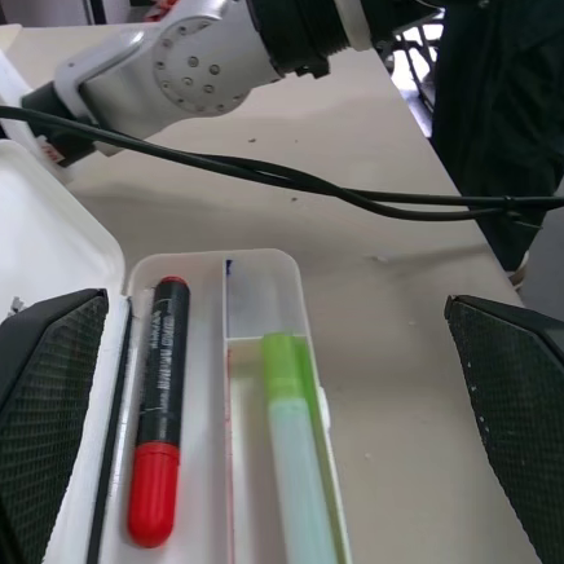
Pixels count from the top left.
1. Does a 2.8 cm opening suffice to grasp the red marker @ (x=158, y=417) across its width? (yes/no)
Yes
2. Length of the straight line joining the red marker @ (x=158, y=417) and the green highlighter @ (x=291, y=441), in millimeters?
Roughly 51 mm in a straight line.
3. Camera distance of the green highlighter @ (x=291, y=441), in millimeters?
About 181 mm.
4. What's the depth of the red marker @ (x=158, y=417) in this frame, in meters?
That's 0.194 m.
